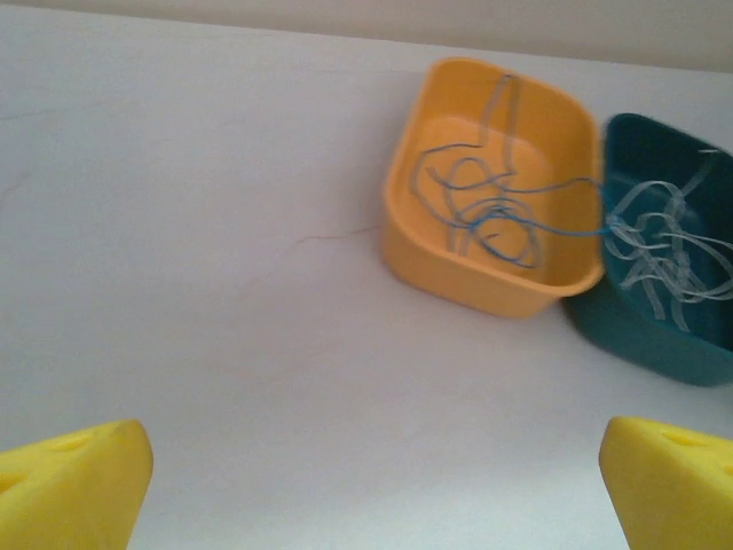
Q: Which object has the greater depth, point [299, 344] or point [473, 150]?
A: Farther: point [473, 150]
Q: Point [276, 472] closer than 10 cm to the lens? (Y/N)
A: N
Q: Checking: how far is point [317, 488] from my camera right now?
A: I'd say 26.0 cm.
Q: Camera distance of point [510, 339]?
A: It's about 34.0 cm away.
Q: What is the distance between the camera and point [89, 371]?
A: I'd say 27.0 cm.
Q: How much distance separates the camera from point [118, 287]?
A: About 30.2 cm from the camera.
Q: From point [118, 287], how far is point [89, 371]?
A: 6.0 cm or so.
